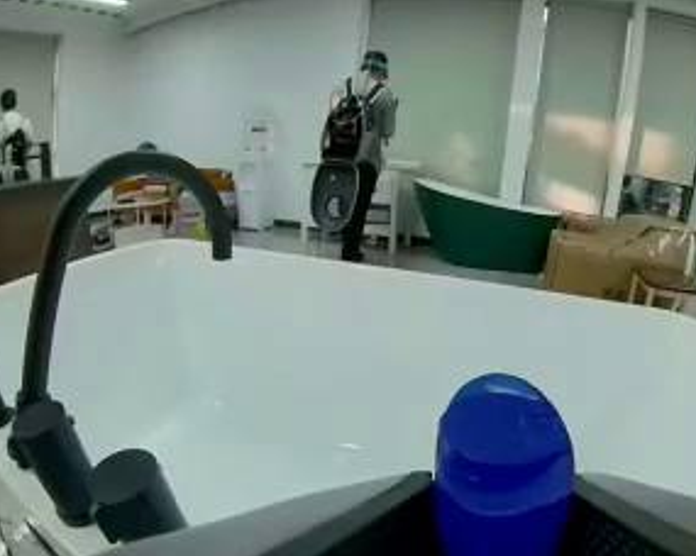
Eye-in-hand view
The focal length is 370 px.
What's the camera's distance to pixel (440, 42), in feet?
Roughly 10.3ft from the viewpoint.
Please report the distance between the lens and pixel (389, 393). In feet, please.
2.8ft, roughly.
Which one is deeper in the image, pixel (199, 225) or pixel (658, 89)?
Pixel (199, 225) is further.
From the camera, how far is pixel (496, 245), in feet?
9.0ft, roughly.
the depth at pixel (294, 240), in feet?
It's 12.6ft away.
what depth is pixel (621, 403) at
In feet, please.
About 2.0ft from the camera.
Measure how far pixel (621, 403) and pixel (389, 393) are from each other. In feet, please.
I get 1.8ft.
